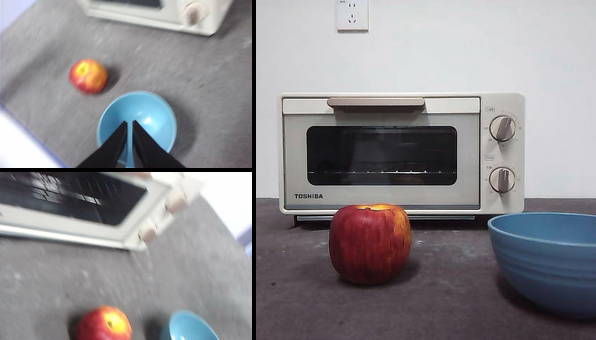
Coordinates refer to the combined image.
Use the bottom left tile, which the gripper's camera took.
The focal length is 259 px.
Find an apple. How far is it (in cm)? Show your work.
Location: (105, 329)
Endpoints: (75, 330), (131, 331)
Size in pixels = √((131 - 75)² + (331 - 330)²) = 56 px
Actual size ≈ 7.8 cm
Distance = focal length · actual size / size in pixels = 259 · 7.8 / 56 = 36.1 cm
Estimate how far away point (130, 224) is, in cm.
47.1
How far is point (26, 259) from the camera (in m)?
0.410
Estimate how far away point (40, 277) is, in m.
0.404
